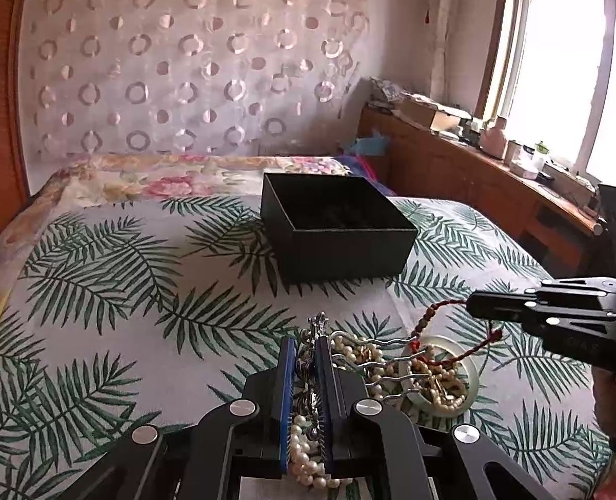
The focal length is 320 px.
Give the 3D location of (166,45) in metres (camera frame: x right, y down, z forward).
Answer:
(-0.861, -1.284, 1.510)

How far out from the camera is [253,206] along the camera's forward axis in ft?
1.315

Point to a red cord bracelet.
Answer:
[429, 316]

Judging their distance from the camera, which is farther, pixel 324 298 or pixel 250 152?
pixel 250 152

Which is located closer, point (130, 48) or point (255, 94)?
point (130, 48)

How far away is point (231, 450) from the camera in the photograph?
0.201 feet

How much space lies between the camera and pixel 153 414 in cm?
16.0

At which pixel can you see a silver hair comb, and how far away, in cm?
[382,370], 21.1 cm

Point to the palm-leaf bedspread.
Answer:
[111, 278]

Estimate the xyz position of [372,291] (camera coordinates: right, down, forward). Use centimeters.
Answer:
(6.2, 3.9, 29.7)

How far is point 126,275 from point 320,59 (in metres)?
2.150

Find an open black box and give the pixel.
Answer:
(336,227)

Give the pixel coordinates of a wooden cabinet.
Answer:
(485,175)

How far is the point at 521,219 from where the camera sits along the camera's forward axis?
1.206m

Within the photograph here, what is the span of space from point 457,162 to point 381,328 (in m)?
1.563

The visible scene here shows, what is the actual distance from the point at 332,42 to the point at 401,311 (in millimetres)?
2188

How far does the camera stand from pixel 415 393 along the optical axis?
0.632 ft

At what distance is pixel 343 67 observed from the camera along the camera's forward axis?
1995mm

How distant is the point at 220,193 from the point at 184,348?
0.958 metres

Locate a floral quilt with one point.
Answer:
(182, 175)

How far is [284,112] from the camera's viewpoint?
2.061m

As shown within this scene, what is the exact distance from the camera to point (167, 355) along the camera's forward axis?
200 mm

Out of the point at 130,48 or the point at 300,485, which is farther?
the point at 130,48
